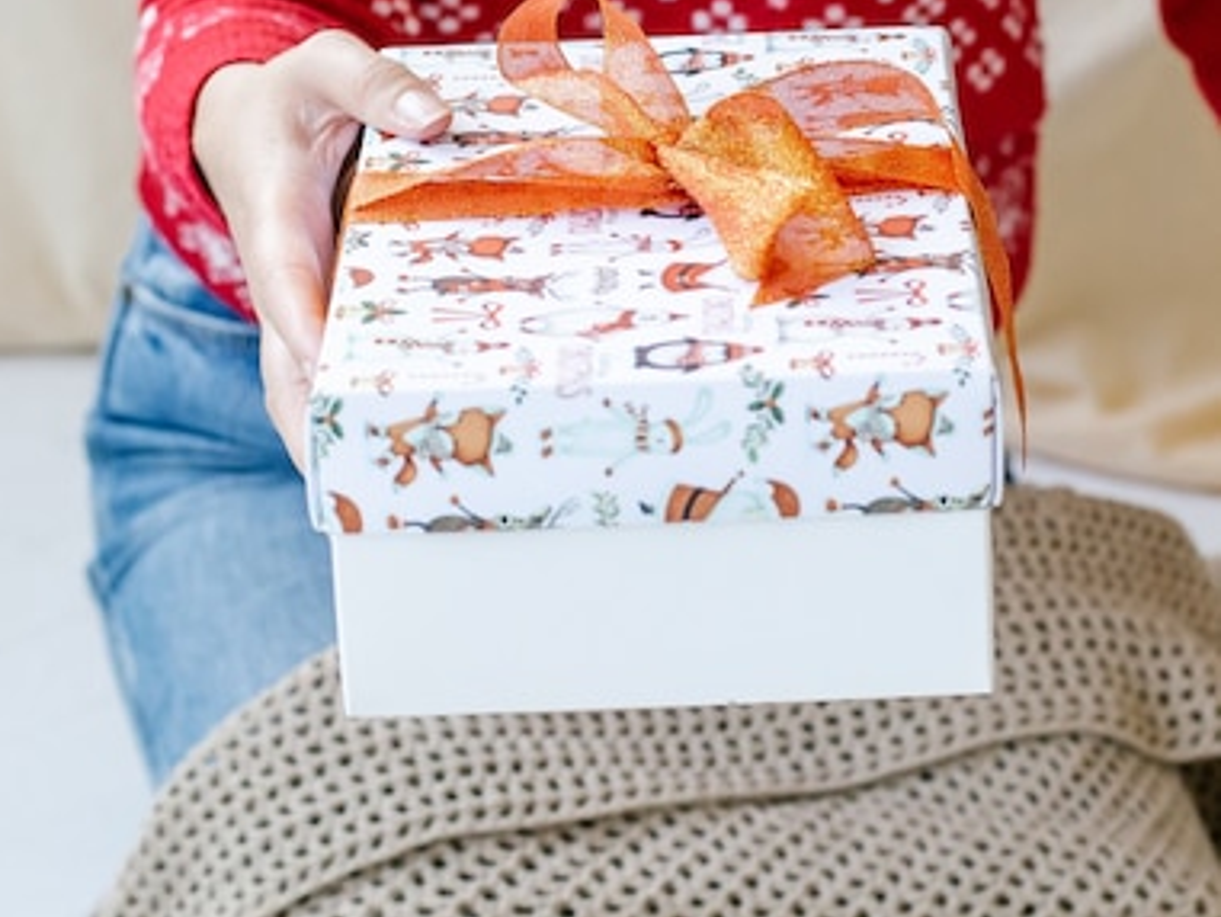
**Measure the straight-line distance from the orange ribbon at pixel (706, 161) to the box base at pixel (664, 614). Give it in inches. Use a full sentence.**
The distance separating the orange ribbon at pixel (706, 161) and the box base at pixel (664, 614) is roughly 5.5 inches.

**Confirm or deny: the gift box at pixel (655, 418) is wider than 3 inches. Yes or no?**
yes

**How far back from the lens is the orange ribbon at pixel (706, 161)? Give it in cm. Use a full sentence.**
The orange ribbon at pixel (706, 161) is at a depth of 139.3 centimeters.

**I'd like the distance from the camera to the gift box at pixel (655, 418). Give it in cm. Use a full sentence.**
Looking through the camera, the gift box at pixel (655, 418) is about 129.7 centimeters away.

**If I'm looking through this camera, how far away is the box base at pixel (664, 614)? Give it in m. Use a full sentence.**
The depth of the box base at pixel (664, 614) is 1.348 meters.

